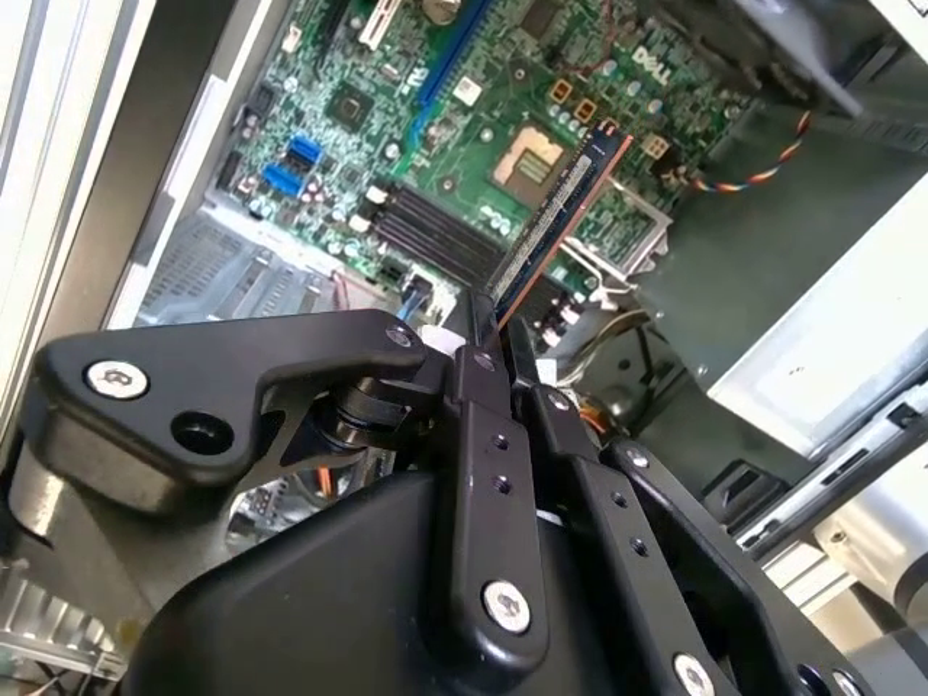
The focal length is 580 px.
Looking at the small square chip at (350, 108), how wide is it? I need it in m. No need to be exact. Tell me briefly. Close to 0.02 meters.
